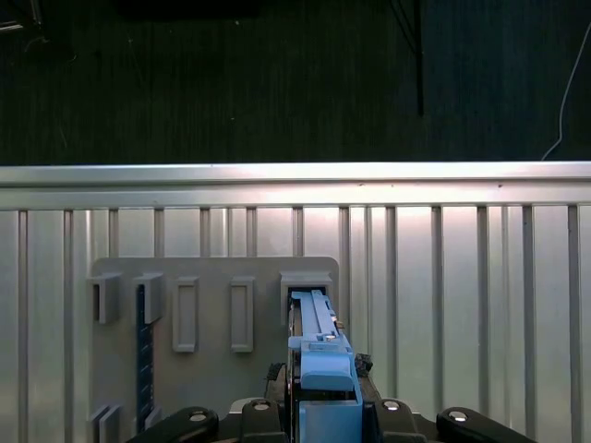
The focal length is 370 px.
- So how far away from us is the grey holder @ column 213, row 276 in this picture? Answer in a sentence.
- The grey holder @ column 213, row 276 has a depth from the camera of 302 mm.
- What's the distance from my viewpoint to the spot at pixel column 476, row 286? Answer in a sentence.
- The spot at pixel column 476, row 286 has a depth from the camera of 312 mm.
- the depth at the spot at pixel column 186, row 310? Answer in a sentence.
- Relative to the camera, the spot at pixel column 186, row 310 sits at a depth of 295 mm.
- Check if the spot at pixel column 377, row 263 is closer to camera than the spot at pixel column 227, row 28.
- Yes
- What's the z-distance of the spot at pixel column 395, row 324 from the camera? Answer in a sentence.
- The camera is separated from the spot at pixel column 395, row 324 by 311 mm.
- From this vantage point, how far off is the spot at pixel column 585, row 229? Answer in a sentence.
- The camera sees the spot at pixel column 585, row 229 at a depth of 313 mm.
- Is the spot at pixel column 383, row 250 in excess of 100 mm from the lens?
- Yes
